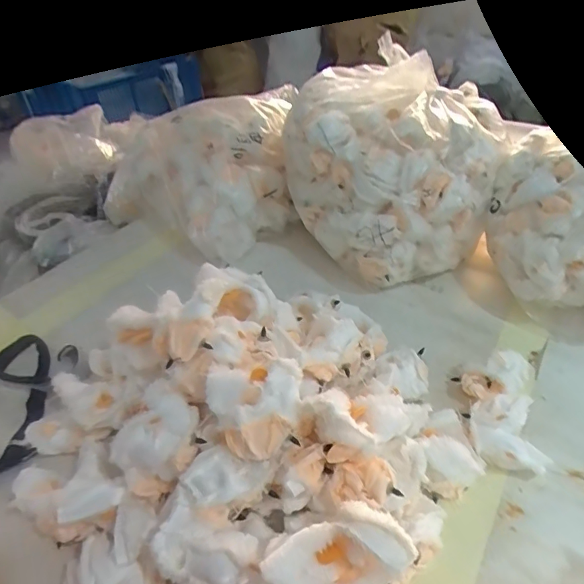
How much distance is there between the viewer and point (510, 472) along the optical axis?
1.158 ft

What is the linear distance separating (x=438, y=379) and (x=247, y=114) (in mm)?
418

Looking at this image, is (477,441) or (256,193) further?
(256,193)

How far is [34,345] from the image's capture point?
1.493 ft

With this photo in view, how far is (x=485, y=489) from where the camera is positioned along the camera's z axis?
13.40 inches

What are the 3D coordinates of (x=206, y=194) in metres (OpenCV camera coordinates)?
(-0.106, -0.121, 0.554)

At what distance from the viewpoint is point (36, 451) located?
0.358 m

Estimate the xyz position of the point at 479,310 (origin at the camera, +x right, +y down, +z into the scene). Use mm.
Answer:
(209, 20, 495)

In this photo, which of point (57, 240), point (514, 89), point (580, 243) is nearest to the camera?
point (580, 243)

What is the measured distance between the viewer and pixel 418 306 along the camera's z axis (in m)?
0.498

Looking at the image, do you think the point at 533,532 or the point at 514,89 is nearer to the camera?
the point at 533,532

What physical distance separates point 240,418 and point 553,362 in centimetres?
33.0

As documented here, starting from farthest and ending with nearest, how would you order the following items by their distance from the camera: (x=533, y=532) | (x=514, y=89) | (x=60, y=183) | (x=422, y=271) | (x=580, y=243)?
(x=514, y=89), (x=60, y=183), (x=422, y=271), (x=580, y=243), (x=533, y=532)

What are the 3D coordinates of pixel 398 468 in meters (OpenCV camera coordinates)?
(0.074, 0.124, 0.310)

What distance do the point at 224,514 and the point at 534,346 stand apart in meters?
0.350

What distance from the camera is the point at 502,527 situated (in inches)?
12.54

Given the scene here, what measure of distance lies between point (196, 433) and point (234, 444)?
2.8 centimetres

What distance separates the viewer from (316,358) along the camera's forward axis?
1.104 feet

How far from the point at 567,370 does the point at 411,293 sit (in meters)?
0.171

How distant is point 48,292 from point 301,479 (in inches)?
15.90

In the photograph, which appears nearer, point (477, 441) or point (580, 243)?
point (477, 441)

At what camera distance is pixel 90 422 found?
348mm

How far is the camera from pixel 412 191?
1.511 feet
